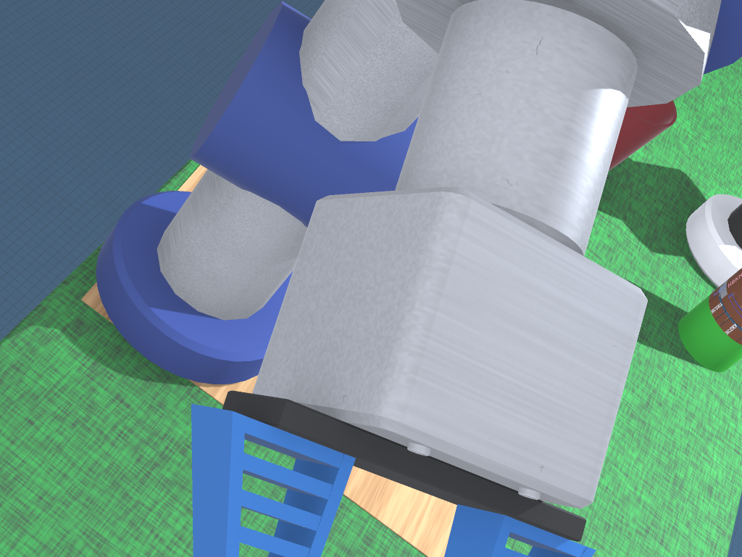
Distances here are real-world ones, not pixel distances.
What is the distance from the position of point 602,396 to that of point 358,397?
61 mm

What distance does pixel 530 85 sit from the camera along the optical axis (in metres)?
0.295

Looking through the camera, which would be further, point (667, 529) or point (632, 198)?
point (632, 198)

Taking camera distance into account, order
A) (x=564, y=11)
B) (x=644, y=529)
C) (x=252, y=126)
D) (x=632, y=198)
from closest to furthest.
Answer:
(x=564, y=11) < (x=252, y=126) < (x=644, y=529) < (x=632, y=198)

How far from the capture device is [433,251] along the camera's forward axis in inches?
10.64

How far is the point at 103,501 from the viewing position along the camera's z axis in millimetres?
738

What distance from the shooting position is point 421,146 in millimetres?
304

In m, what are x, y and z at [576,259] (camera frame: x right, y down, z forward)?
(0.046, -0.004, 0.291)

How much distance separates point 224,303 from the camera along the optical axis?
80.8cm

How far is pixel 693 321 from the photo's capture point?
44.99 inches

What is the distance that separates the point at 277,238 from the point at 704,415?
0.494 m

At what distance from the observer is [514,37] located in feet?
0.980

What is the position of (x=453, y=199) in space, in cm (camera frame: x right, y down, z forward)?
(1.7, -1.6, 27.2)

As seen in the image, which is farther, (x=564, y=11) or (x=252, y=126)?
(x=252, y=126)

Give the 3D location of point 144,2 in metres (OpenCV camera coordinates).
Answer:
(-0.442, -0.538, 2.549)

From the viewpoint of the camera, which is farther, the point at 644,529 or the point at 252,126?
the point at 644,529

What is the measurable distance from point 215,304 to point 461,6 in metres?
0.515

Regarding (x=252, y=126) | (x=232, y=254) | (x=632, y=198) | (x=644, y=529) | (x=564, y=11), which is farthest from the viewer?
(x=632, y=198)

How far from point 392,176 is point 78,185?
153.2 cm

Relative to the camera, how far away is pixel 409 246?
10.87 inches

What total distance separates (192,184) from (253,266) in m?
0.170

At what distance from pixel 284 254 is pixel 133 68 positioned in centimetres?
172.0

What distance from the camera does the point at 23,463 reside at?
0.725m
